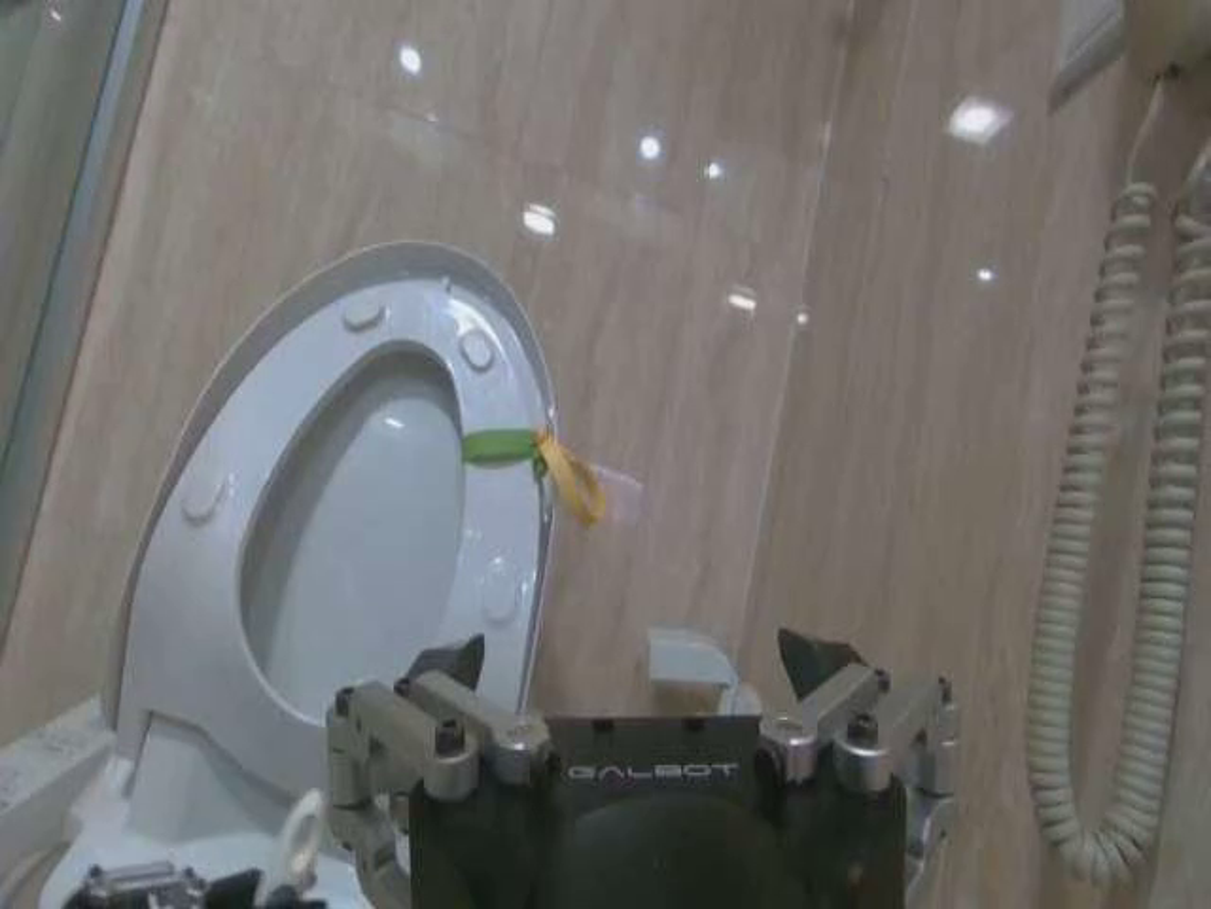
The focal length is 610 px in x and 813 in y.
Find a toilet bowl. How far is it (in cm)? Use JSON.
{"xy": [326, 540], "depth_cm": 64.1}
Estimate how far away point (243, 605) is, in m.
0.592
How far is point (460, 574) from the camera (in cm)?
58.1
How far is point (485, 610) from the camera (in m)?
0.560
